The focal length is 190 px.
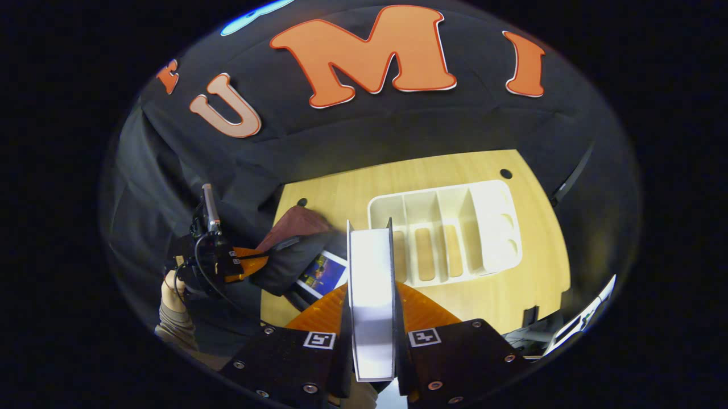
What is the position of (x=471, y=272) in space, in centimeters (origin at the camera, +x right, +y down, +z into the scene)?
(30.6, 20.7, 42.7)

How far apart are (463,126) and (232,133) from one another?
0.76 m

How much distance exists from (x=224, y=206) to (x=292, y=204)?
39.4 centimetres

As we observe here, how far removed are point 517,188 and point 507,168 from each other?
11.5cm

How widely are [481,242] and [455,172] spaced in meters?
0.39

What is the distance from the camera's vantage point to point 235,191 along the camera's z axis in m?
0.70

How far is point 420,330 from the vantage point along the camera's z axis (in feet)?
0.22

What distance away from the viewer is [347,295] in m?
0.12

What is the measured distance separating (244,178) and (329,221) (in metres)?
0.45

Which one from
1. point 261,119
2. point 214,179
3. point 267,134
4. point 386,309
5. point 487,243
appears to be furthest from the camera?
point 214,179

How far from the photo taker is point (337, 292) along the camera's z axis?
124 mm

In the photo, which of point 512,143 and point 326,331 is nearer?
point 326,331

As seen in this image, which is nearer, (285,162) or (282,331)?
(282,331)

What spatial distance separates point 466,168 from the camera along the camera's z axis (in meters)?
0.63

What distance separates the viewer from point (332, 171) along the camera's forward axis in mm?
748

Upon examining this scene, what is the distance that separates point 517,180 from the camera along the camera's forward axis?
1.717 feet

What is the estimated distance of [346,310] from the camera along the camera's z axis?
100 mm

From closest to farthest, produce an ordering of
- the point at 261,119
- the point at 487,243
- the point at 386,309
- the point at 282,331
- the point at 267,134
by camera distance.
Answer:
the point at 282,331 < the point at 386,309 < the point at 487,243 < the point at 261,119 < the point at 267,134

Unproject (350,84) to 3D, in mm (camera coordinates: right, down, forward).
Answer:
(-34, -325, 325)

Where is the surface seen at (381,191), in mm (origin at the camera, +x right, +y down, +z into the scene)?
(65, -78, 683)

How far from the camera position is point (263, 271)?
364 mm

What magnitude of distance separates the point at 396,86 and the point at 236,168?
2.297ft

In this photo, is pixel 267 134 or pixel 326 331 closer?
pixel 326 331
